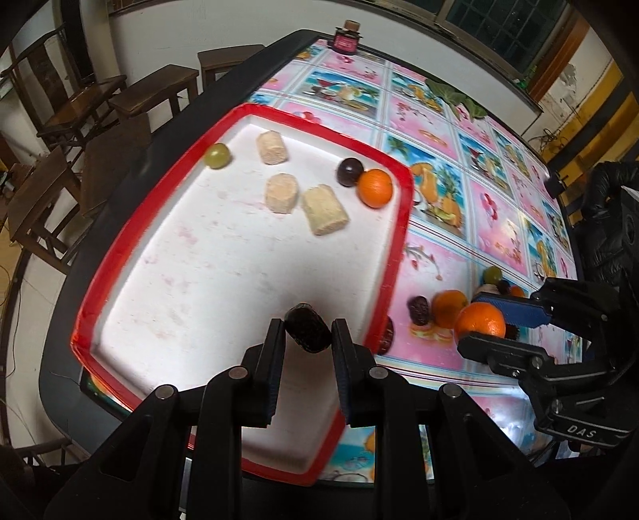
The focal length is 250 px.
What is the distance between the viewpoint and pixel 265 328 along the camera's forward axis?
175 millimetres

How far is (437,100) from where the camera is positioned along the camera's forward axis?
404mm

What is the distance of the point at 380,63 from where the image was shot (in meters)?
0.42

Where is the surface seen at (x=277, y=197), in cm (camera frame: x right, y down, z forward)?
(-2.5, -5.3, 19.4)

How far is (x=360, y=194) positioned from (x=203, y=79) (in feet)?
3.89

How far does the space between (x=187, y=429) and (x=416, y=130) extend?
1.393 feet

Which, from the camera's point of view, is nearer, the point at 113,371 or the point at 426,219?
the point at 113,371

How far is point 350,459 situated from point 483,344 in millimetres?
135

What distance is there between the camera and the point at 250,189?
0.714 ft

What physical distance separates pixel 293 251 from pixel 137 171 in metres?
0.19

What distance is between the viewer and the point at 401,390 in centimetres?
6.8

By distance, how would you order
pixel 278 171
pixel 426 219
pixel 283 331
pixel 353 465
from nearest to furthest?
1. pixel 283 331
2. pixel 353 465
3. pixel 278 171
4. pixel 426 219

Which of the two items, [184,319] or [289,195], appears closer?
[184,319]

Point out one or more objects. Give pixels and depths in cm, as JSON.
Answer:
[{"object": "red-rimmed white plastic tray", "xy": [395, 256], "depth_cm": 19.7}, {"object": "dark wrinkled oval fruit", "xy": [308, 328], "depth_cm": 11.9}]

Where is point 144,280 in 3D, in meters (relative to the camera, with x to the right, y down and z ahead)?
(-0.133, 0.015, 0.169)

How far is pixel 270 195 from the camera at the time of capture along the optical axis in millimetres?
195

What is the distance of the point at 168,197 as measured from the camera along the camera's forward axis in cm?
18.8

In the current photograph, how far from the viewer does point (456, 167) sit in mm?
305
